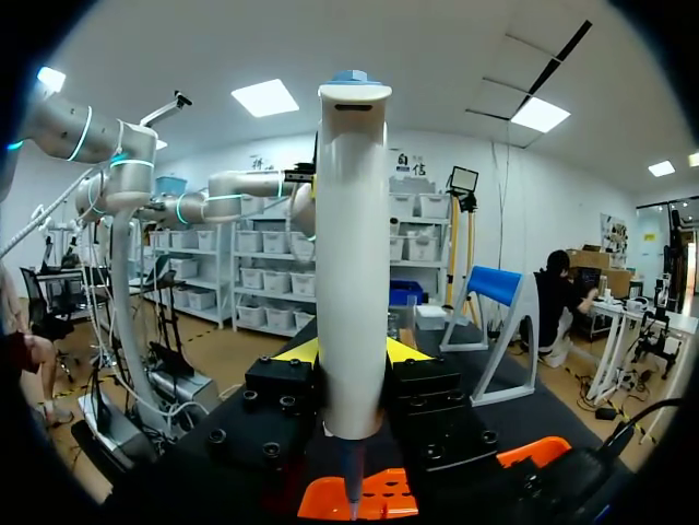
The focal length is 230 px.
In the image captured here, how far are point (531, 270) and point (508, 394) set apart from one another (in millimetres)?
2934

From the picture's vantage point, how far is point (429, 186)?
259.6 cm

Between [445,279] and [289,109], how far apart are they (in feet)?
8.734

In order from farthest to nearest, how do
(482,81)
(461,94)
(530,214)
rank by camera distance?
1. (530,214)
2. (461,94)
3. (482,81)

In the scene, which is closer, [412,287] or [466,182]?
[466,182]

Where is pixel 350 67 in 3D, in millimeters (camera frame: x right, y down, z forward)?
(-36, -1642, 1524)

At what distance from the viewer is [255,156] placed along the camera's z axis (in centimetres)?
291.0

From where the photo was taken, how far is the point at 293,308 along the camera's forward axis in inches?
100.82

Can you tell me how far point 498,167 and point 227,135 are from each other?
381.7 cm

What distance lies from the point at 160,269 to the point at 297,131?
2436mm

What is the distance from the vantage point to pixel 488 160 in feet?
8.136

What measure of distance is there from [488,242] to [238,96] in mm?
3342

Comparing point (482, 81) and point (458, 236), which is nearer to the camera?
point (482, 81)

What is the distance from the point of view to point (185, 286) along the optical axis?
2878 mm

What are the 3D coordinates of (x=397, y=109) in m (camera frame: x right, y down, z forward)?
(0.484, -1.638, 2.203)

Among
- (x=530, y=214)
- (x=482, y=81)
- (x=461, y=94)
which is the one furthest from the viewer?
(x=530, y=214)

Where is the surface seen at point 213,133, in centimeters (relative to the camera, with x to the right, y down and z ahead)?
(-205.9, -177.6, 257.5)

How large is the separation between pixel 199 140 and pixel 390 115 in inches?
112.79

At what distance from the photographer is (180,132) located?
2.311 m

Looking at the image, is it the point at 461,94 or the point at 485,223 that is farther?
the point at 485,223

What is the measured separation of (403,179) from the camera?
2.636 metres

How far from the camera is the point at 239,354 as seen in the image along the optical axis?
6.237ft

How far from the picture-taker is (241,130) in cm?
261.9
